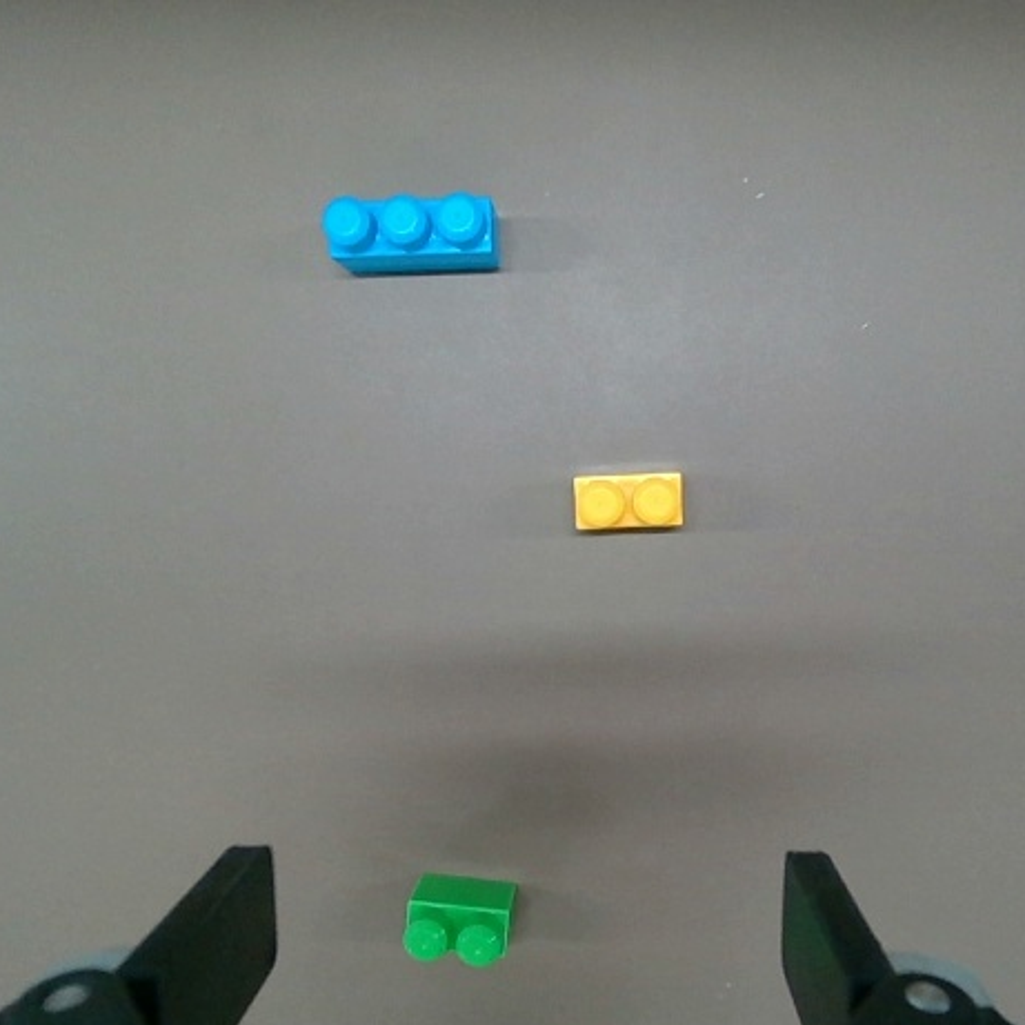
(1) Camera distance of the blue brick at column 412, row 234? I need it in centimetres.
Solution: 48.3 centimetres
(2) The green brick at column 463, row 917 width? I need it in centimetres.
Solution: 6.5 centimetres
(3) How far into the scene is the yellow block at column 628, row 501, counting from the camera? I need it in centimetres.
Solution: 50.3 centimetres
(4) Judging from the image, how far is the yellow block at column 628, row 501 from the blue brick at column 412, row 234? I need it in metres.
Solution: 0.194 metres
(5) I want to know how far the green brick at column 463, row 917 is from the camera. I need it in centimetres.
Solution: 52.6 centimetres
